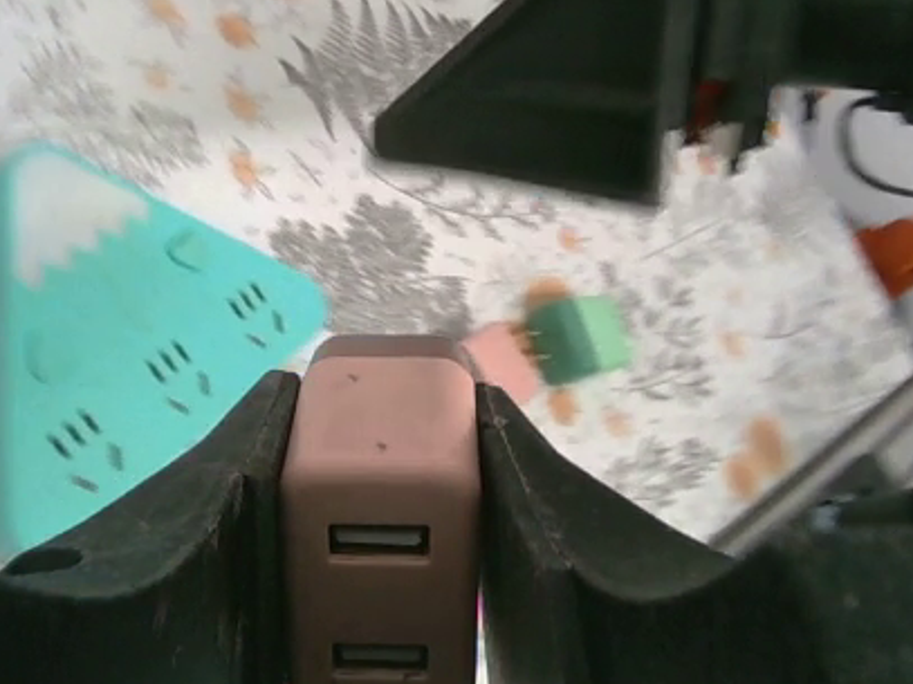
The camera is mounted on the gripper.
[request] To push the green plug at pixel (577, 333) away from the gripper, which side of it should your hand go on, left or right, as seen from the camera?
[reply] left
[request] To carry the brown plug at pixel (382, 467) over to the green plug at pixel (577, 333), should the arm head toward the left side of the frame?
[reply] no
